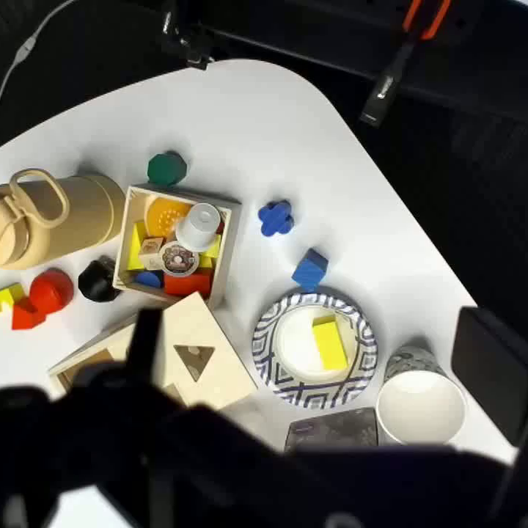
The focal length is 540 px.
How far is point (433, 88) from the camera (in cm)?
47.2
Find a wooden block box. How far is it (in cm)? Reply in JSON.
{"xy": [221, 378], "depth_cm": 58.6}
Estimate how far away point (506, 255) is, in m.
1.338
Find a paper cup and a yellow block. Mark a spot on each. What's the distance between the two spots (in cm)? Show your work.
Paper cup: pixel (421, 406), depth ≈ 61.4 cm
Yellow block: pixel (331, 343), depth ≈ 66.3 cm
Offset across the image ≈ 11.2 cm
Depth offset = 66.3 - 61.4 = 4.9 cm
Straight-line distance = √(offset across the image² + depth offset²) = √(11.2² + 4.9²) = 12.2 cm
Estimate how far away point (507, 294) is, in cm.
135.6
